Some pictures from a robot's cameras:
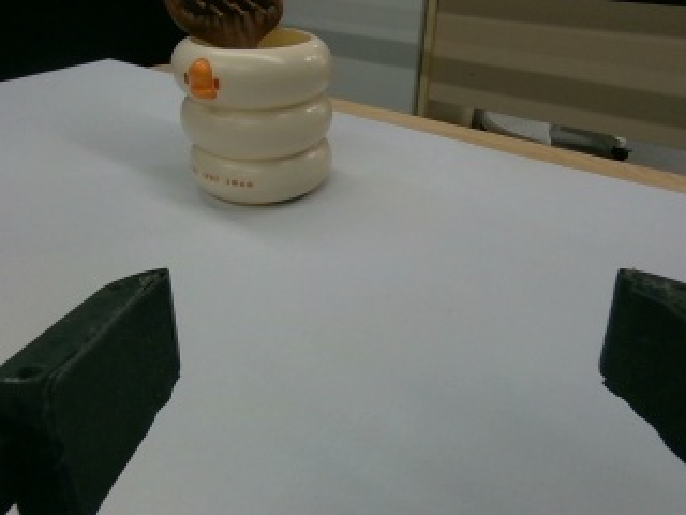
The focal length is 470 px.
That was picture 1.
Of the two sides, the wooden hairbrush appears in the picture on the left.
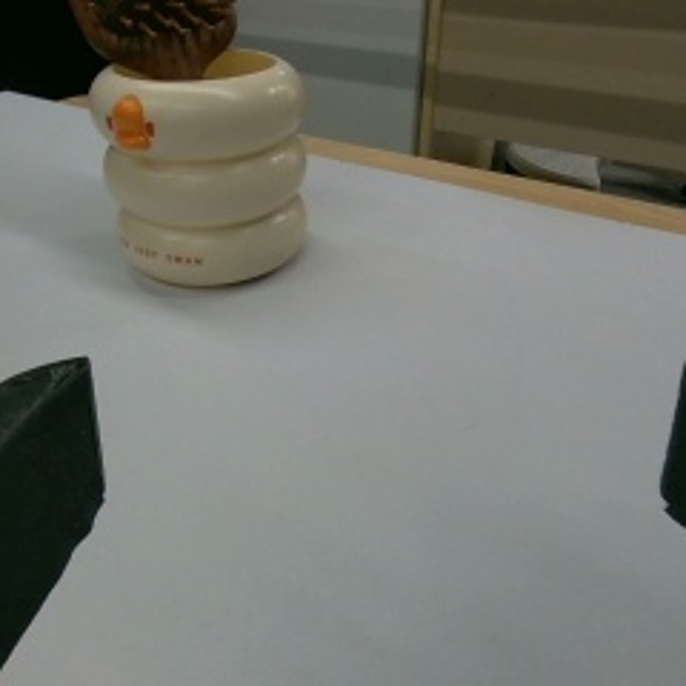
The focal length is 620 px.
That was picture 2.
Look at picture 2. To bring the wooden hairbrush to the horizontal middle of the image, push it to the right.
